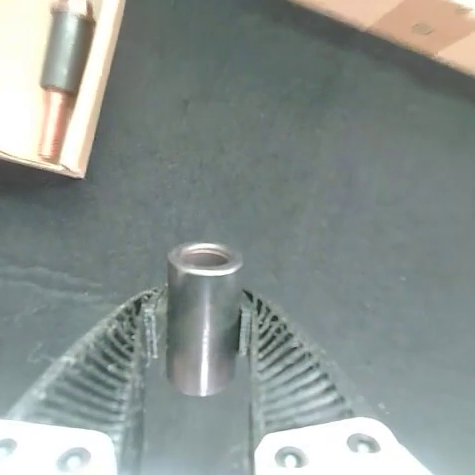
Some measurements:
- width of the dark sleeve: 2 cm
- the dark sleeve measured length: 4 cm
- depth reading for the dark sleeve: 11 cm
